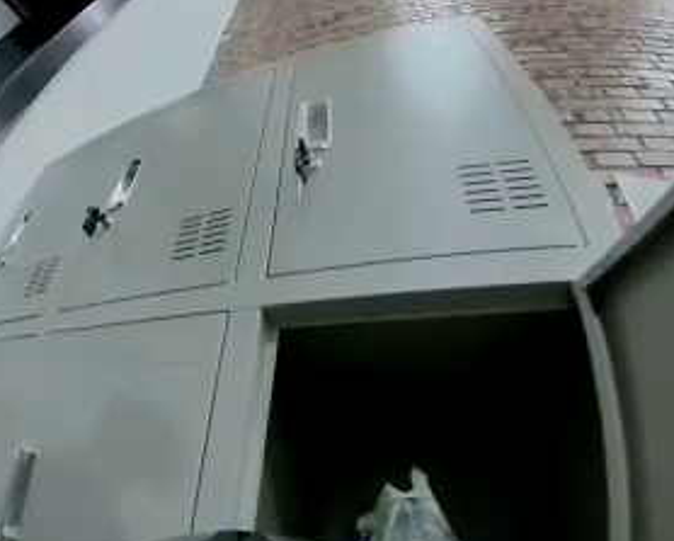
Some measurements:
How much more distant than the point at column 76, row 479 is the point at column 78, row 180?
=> 33.0 cm
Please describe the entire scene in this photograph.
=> The photograph shows a bank of grey lockers viewed at a tilted angle, with keys hanging from some of the locks and vent slots on the upper doors. One lower compartment is open, and a pale, crumpled plastic bag is visible in front of its dark interior. A brick-patterned surface and a white surface appear behind the lockers.
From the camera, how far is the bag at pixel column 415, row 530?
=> 23.3 cm
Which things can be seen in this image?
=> Grey lockers, keys, metallic handles, vent slots, a pale plastic bag, a brick-patterned surface and a white surface are visible.
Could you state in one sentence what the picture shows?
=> The picture shows a set of grey lockers with one lower door open and a pale plastic bag at the opening.
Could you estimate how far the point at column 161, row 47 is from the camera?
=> 134.4 cm
